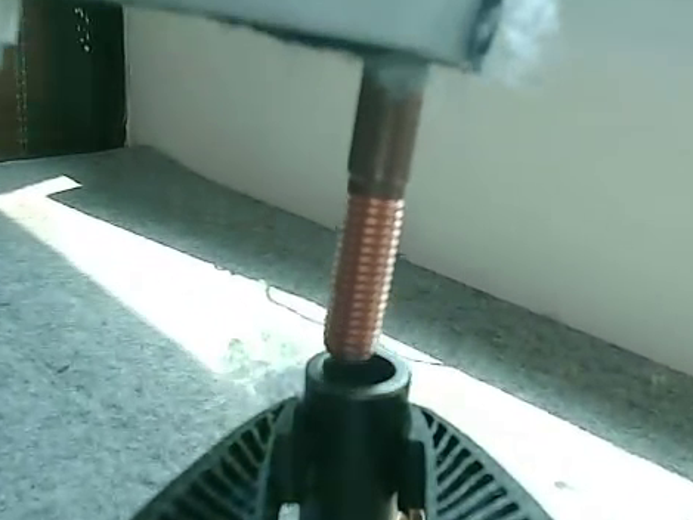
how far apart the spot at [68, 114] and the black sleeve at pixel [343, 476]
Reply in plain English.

They're about 71.4 centimetres apart.

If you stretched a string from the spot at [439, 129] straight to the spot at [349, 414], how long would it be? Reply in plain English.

About 43.6 centimetres, straight-line.

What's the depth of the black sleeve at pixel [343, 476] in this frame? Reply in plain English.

Around 11.5 centimetres.

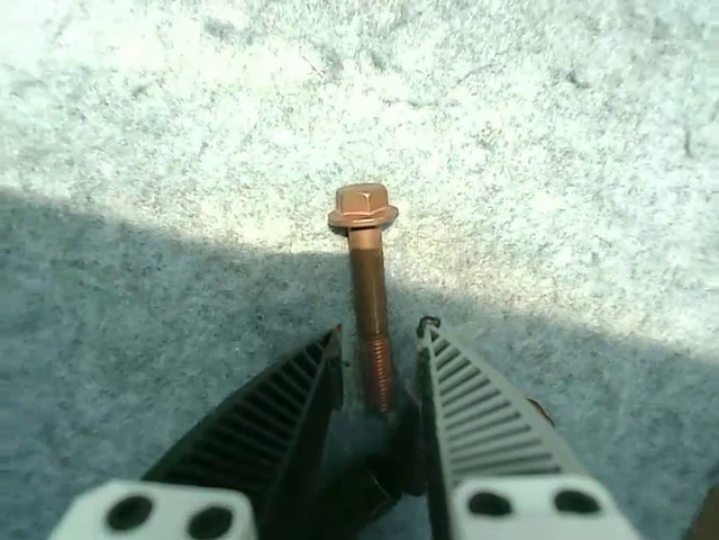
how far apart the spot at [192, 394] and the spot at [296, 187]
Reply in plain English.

They're about 7.6 centimetres apart.

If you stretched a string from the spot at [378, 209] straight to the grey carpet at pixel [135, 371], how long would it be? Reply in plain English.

About 9.4 centimetres, straight-line.

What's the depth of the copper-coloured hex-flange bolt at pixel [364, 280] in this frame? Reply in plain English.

Around 15.4 centimetres.

